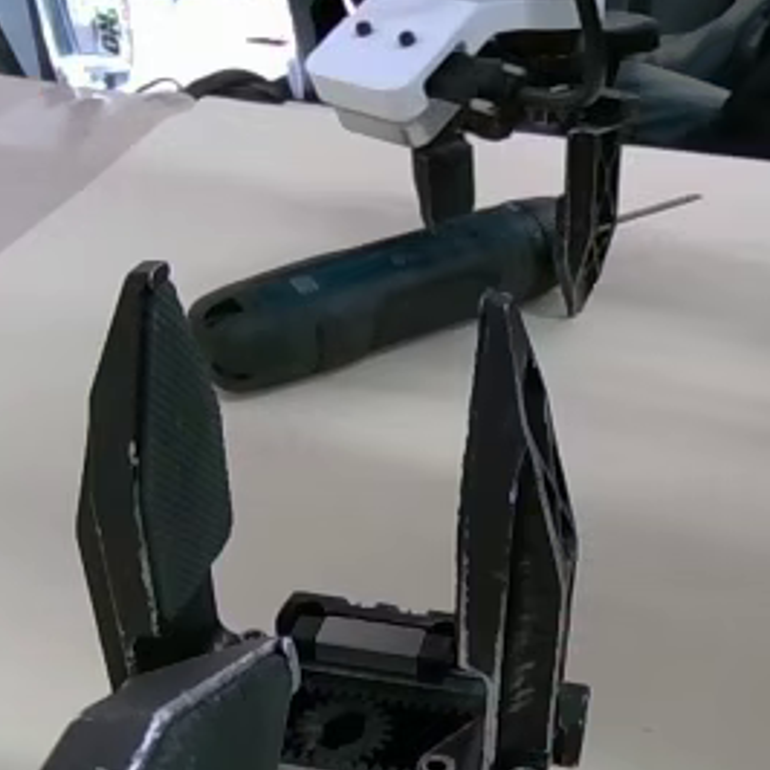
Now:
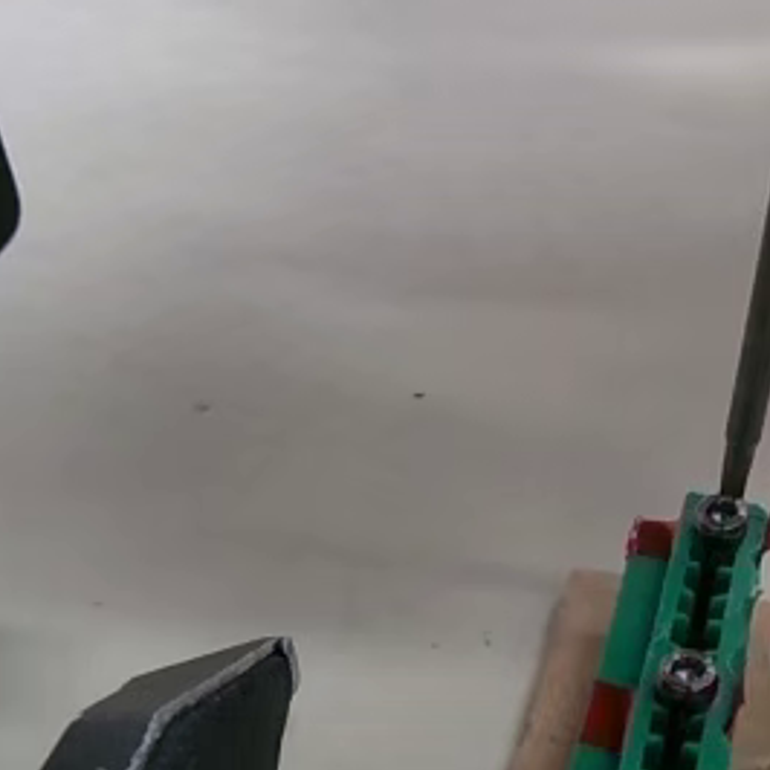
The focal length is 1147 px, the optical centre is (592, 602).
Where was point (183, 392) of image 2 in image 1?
hidden
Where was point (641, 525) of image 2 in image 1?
out of view
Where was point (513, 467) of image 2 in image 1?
out of view
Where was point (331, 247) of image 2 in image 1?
[592, 630]
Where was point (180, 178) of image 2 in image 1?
hidden
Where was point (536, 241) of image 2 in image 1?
[703, 632]
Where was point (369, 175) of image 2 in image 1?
[604, 576]
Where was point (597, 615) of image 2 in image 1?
out of view
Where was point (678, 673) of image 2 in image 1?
out of view
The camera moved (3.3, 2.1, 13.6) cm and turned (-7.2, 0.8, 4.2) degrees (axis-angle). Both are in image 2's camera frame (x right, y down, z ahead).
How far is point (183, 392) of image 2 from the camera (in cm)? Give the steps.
In image 1: hidden, so can't triangulate
Depth by eye ≈ 14.0 cm
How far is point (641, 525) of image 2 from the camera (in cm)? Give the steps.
In image 1: out of view, so can't triangulate
Depth by eye ≈ 11.4 cm
